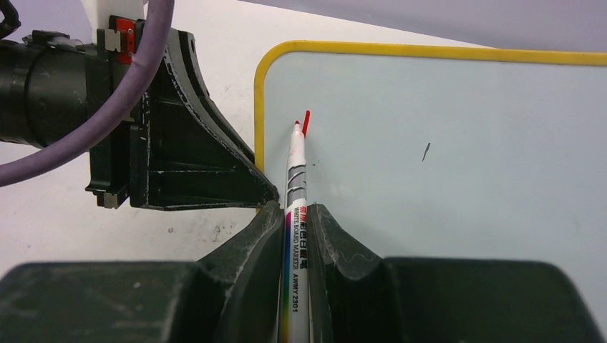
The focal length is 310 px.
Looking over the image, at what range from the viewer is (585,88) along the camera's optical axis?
15.2cm

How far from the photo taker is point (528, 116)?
6.32 inches

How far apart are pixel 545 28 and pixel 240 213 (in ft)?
1.699

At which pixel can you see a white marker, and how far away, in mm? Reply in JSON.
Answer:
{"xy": [295, 179], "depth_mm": 142}

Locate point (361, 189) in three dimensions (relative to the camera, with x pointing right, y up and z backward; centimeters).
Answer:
(3.7, -1.1, -18.9)

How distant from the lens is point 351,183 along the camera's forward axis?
0.189 m

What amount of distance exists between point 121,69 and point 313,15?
20.22 inches

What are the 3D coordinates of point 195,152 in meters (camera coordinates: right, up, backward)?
(-0.060, 0.011, -0.178)

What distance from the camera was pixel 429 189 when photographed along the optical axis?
7.18 inches

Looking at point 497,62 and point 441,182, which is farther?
point 441,182

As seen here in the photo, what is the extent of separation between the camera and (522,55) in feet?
0.499

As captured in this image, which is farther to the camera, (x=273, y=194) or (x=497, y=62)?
(x=273, y=194)

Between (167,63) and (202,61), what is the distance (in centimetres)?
42.8

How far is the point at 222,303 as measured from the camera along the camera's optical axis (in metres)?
0.044

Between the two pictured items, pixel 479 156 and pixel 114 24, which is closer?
pixel 114 24

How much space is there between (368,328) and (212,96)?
49.8 cm

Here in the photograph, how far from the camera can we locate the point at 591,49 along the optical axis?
0.453m

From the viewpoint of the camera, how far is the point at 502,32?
0.487 metres
